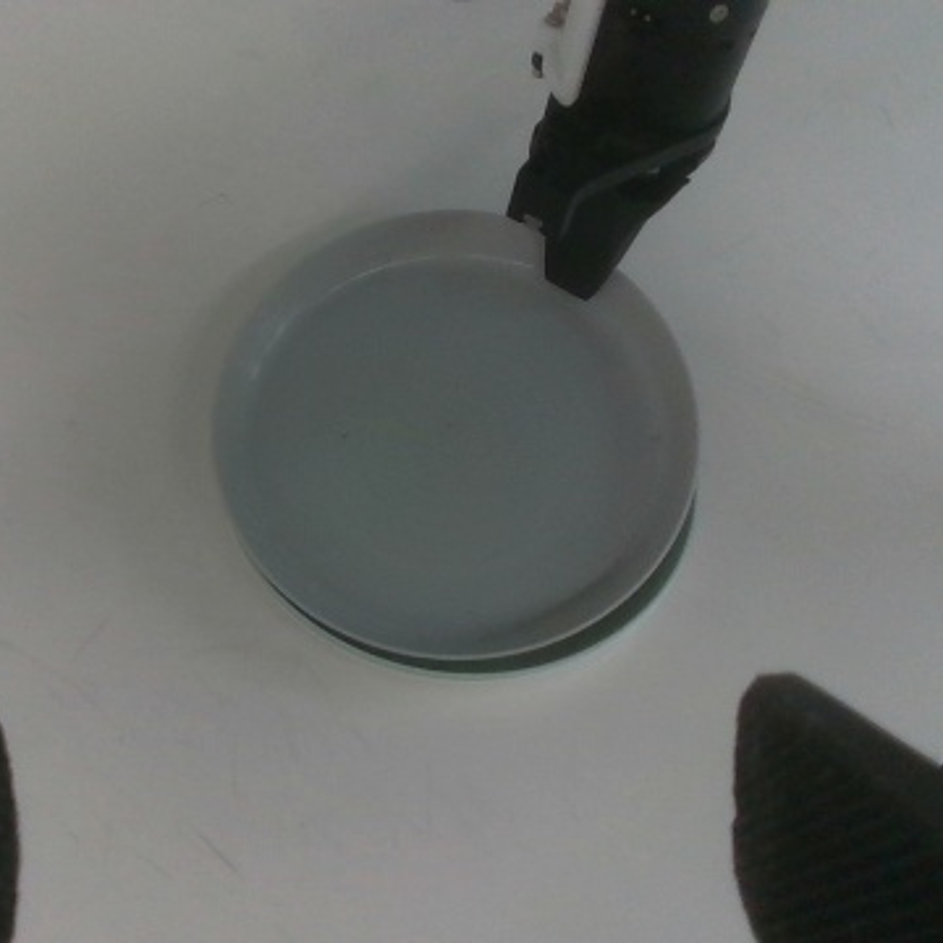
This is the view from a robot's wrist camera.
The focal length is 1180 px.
- sideways offset the bowls at (457, 436) vs gripper
(in centimetres)
- Maybe 4.1 centimetres to the right.
- Left or right of the claw is the pale mint green bowl at (661, 561)?
- Easy: right.
